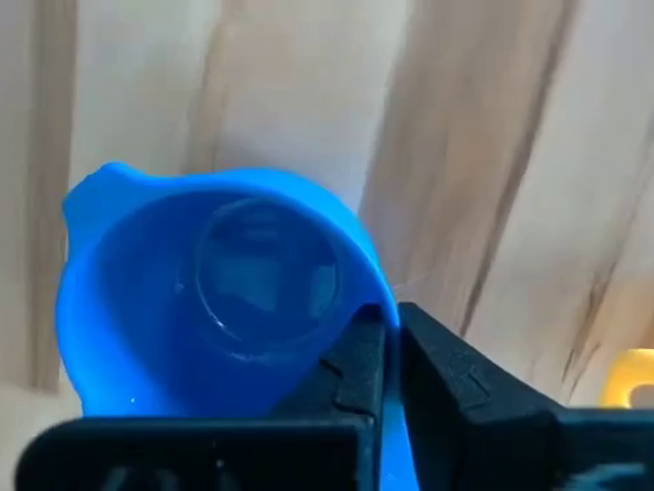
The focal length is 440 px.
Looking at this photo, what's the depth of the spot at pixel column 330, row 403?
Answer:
6.0 cm.
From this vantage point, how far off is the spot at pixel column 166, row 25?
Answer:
12.3 cm.
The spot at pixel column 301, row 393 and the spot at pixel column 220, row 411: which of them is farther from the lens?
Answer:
The spot at pixel column 220, row 411.
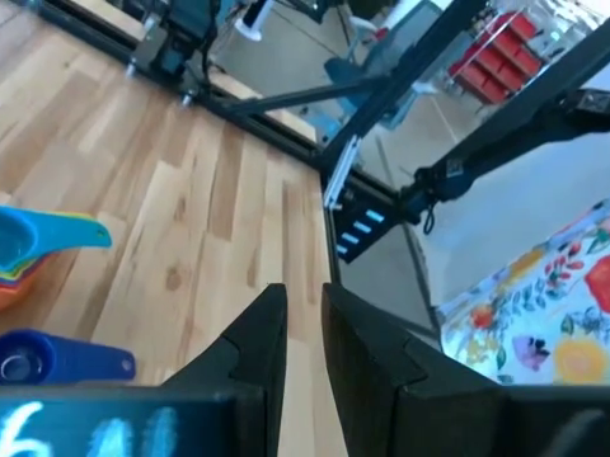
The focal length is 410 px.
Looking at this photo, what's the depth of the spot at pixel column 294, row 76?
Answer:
335.2 cm.
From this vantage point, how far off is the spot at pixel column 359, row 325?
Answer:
8.1 cm.
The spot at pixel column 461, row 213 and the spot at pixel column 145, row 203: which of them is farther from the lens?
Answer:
The spot at pixel column 461, row 213.
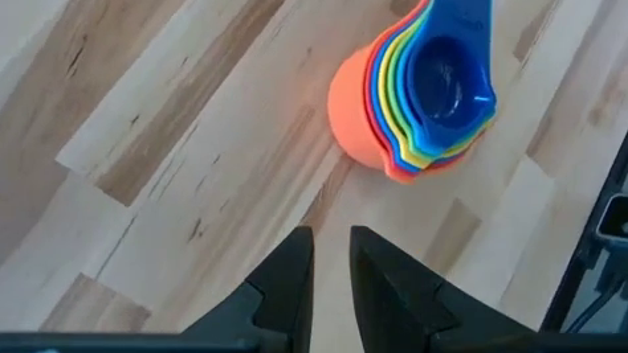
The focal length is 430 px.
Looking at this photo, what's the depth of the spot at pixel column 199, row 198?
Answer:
24.3 cm.
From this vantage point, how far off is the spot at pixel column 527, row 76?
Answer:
35.2 cm.
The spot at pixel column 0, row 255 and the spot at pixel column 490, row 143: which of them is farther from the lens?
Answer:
The spot at pixel column 490, row 143.
